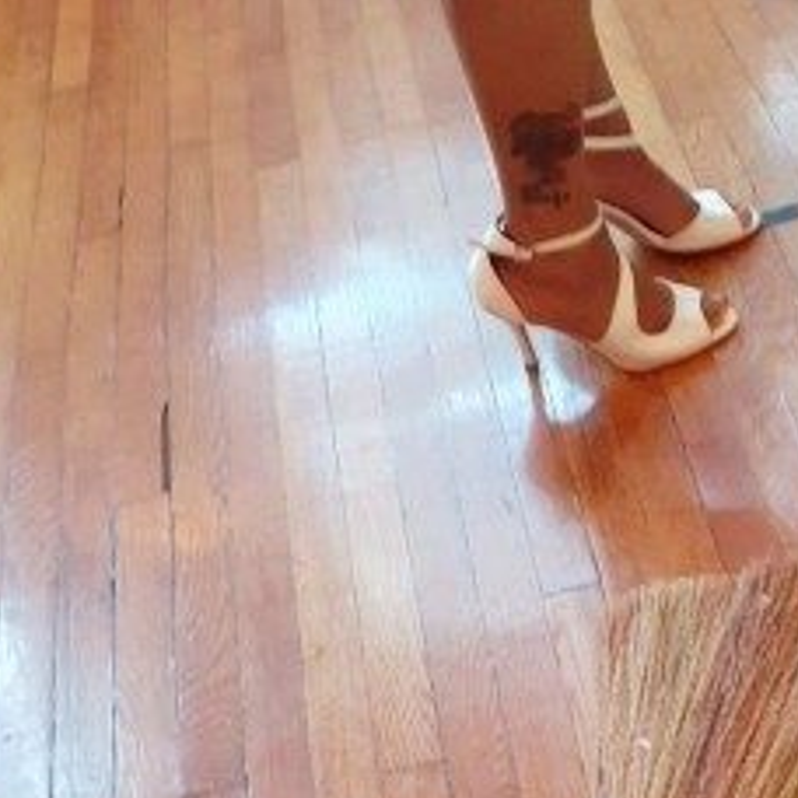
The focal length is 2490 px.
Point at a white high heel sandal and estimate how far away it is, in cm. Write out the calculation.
Location: (624, 306)
Endpoints: (470, 267), (726, 337)
Span in the image = √((726 − 470)² + (337 − 267)²) = 265 px
Actual span ≈ 21.2 cm
Distance from the camera = focal length × actual span / span in the image = 2490 × 21.2 / 265 = 199.2 cm
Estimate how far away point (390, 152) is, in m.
2.316
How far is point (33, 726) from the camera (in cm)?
182.4
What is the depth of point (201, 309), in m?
2.166
